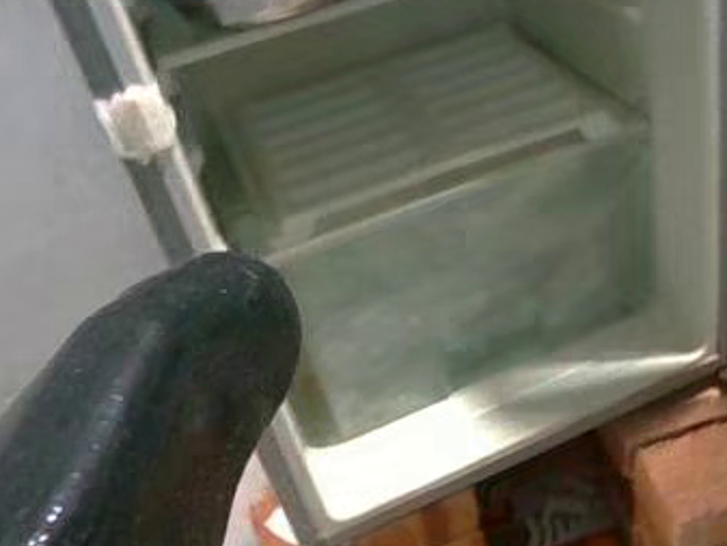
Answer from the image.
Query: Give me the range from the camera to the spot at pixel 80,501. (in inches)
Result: 2.5
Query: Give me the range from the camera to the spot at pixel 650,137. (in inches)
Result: 30.1
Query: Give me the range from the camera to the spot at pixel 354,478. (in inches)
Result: 32.0
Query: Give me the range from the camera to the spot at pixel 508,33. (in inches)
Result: 35.7
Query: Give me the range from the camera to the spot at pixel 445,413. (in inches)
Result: 33.2
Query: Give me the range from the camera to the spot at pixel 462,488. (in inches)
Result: 32.2
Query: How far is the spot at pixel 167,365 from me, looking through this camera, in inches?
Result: 3.0
